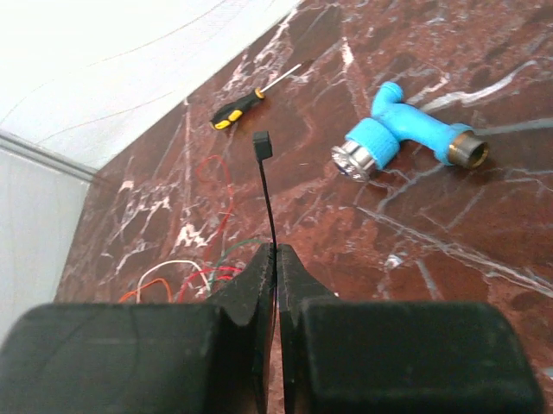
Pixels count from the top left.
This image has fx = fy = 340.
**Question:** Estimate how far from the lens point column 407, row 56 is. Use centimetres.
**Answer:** 29.8 cm

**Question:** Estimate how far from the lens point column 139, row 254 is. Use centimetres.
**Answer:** 51.0 cm

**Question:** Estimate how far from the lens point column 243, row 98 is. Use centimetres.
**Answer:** 43.2 cm

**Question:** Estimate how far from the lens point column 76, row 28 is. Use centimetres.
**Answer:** 52.2 cm

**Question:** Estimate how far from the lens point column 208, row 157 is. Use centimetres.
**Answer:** 47.5 cm

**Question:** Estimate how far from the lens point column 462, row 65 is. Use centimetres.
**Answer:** 25.7 cm

